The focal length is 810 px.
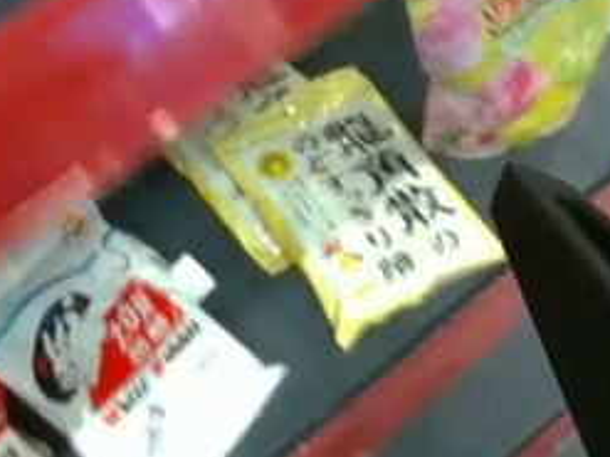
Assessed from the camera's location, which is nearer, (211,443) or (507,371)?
(211,443)

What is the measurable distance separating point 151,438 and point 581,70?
0.391m

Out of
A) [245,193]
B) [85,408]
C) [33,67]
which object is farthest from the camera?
[245,193]

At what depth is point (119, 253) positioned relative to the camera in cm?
55.0

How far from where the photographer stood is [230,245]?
607 mm

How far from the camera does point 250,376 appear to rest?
0.542 metres

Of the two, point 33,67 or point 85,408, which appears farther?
point 85,408

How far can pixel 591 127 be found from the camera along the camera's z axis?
657 millimetres

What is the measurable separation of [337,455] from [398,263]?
13.4cm

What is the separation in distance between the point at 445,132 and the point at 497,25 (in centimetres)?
9.4

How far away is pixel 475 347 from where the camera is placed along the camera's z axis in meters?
0.606

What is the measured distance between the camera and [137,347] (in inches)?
20.70

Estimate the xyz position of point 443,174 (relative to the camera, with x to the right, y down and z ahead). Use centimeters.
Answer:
(9.7, -4.0, 63.8)

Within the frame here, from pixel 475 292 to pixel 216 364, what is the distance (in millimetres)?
182

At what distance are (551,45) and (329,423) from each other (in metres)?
0.291

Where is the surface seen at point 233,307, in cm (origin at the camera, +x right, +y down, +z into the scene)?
(-5.2, 5.6, 58.1)

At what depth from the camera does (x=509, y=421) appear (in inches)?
37.87

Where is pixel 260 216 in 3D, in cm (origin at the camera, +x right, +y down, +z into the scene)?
(-3.5, -0.8, 60.0)

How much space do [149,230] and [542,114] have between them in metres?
0.294

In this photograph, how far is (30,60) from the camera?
0.155 metres

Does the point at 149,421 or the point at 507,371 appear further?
the point at 507,371

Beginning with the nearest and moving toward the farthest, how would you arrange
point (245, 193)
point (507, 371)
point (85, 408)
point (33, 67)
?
1. point (33, 67)
2. point (85, 408)
3. point (245, 193)
4. point (507, 371)

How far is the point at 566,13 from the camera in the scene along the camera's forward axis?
57.9 centimetres
